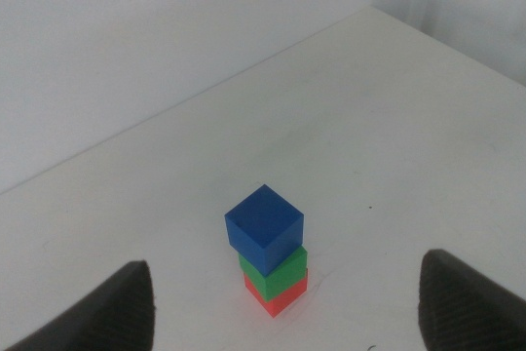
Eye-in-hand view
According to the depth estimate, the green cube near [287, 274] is 0.43 m from the camera.
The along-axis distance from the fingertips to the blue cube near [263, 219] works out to 0.24 m.
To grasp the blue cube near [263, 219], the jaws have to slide left.
